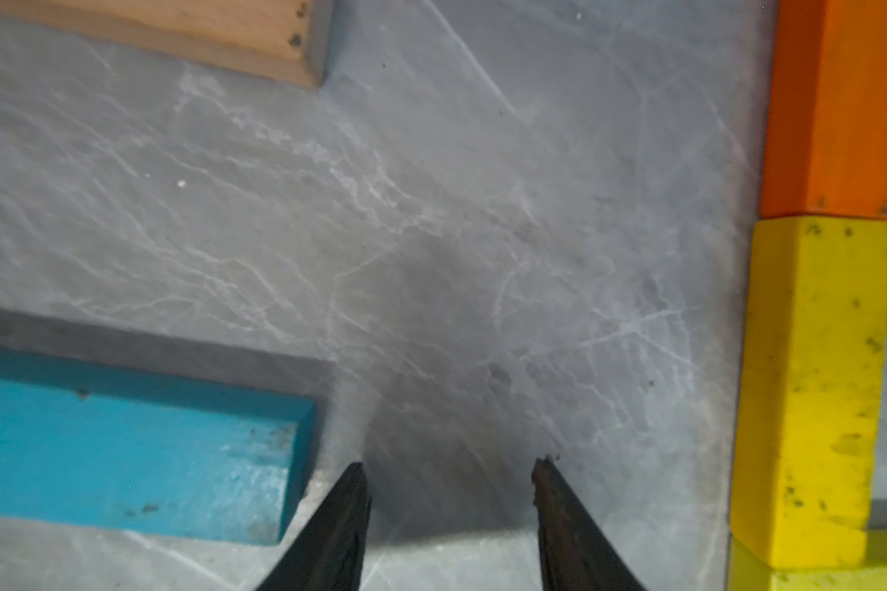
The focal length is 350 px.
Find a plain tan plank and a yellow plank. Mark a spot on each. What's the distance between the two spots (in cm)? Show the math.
Plain tan plank: at (251, 24), depth ≈ 7.7 cm
Yellow plank: at (820, 268), depth ≈ 9.3 cm
Difference in the image plane ≈ 15.0 cm
Depth difference = 9.3 - 7.7 = 1.6 cm
Total distance = √(difference in the image plane² + depth difference²) = √(15.0² + 1.6²) = 15.1 cm
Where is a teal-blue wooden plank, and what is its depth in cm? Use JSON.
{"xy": [91, 444], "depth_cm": 7.9}
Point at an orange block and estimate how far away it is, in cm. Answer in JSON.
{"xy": [848, 20], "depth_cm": 9.1}
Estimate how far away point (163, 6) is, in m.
0.076
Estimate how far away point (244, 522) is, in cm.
8.4
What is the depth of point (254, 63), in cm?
8.4
